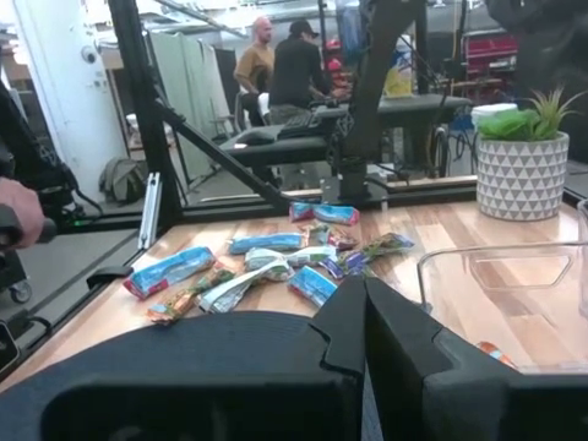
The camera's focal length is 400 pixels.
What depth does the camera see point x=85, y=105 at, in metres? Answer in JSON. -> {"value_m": 3.756}
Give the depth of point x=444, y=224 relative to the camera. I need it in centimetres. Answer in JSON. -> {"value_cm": 62.4}
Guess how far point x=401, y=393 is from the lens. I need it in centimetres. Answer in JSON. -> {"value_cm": 6.8}
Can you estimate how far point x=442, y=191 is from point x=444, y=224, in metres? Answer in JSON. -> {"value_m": 0.133}
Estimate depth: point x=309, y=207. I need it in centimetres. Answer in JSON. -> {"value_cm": 72.7}
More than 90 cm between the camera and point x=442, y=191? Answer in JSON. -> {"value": false}
